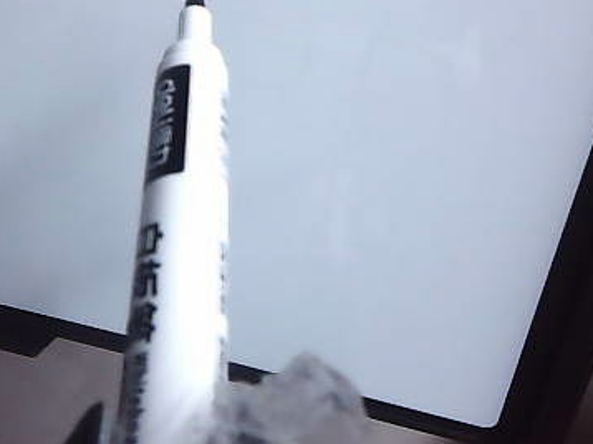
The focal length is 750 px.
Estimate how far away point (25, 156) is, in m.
0.488
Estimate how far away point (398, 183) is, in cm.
43.7
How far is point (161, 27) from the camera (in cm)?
43.0
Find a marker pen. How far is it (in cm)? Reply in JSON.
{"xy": [178, 327], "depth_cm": 9.9}
